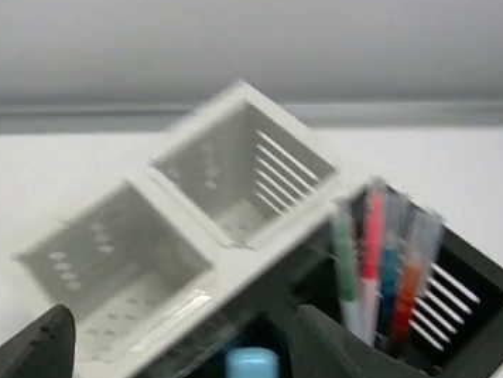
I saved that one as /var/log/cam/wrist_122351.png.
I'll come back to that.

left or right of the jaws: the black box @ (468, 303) right
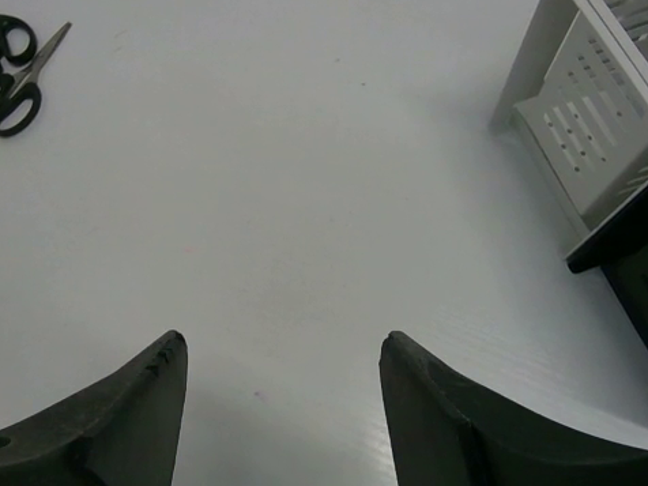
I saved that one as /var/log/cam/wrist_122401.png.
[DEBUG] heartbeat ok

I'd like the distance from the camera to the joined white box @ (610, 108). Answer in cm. 26.1 centimeters
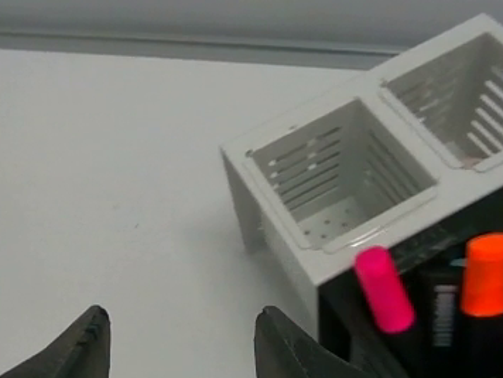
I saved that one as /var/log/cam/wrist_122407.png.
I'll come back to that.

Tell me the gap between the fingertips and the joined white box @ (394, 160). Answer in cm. 22.1 centimeters
